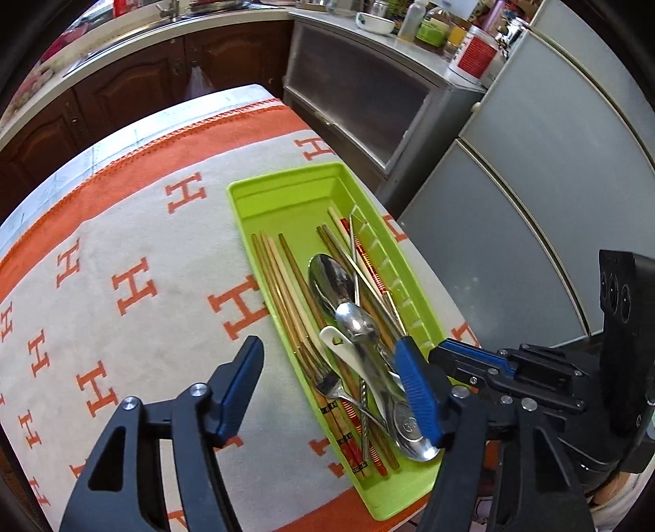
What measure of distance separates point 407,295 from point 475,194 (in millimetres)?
416

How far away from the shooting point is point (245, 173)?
25.8 cm

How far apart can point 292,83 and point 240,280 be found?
85.1cm

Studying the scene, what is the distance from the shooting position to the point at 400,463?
170mm

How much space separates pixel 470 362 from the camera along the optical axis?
133mm

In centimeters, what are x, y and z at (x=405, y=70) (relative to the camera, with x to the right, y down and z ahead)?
(17.6, -46.1, 39.8)

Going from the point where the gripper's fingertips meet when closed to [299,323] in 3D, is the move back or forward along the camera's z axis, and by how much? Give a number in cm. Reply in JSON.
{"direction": "forward", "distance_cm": 6.9}

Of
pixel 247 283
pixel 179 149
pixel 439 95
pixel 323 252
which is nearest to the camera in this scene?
pixel 247 283

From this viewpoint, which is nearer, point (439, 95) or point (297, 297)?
point (297, 297)

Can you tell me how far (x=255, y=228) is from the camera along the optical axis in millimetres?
229

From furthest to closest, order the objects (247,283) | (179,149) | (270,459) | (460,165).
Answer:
(460,165), (179,149), (247,283), (270,459)

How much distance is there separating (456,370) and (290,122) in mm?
356

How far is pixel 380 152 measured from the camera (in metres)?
0.607

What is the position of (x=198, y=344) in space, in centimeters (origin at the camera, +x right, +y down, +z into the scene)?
(-10.4, 5.4, 18.2)

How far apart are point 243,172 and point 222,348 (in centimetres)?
19.2

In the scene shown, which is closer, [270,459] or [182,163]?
[270,459]

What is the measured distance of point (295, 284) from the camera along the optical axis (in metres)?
0.216

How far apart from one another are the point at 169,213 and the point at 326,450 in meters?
0.269

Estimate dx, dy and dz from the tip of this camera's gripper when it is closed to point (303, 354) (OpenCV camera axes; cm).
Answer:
(-1.8, 2.5, 6.1)

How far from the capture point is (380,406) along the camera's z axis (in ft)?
0.589

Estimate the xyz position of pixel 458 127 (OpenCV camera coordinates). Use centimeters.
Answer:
(30.7, -34.8, 45.0)

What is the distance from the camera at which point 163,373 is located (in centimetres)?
16.5

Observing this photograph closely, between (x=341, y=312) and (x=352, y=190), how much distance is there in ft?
0.378

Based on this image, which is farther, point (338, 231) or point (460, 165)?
point (460, 165)

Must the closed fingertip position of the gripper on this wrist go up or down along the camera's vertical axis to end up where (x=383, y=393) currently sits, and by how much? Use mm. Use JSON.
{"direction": "down", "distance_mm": 56}

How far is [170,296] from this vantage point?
19.1cm

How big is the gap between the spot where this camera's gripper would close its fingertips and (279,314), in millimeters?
80
